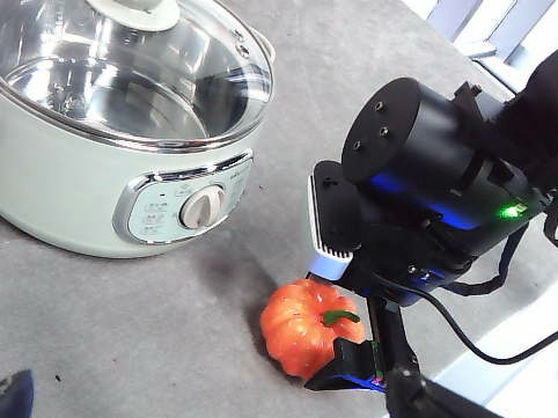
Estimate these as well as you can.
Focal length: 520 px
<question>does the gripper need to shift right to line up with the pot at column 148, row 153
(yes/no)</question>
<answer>no</answer>
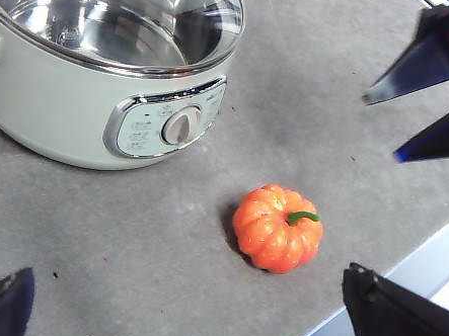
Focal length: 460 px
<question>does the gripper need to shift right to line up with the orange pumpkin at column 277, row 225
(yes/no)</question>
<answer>yes</answer>
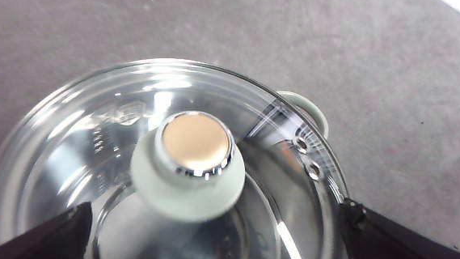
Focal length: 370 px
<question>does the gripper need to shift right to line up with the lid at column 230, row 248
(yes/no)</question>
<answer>yes</answer>
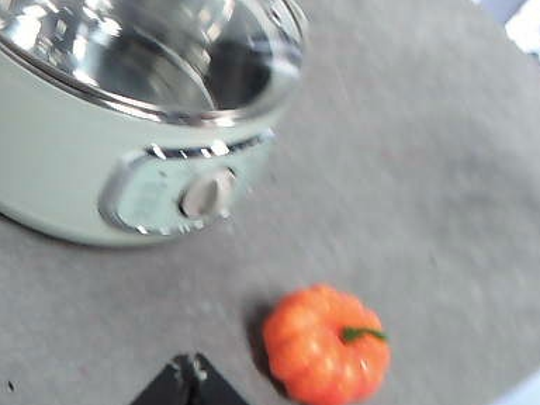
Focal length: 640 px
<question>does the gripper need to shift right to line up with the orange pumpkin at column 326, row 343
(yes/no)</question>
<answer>yes</answer>
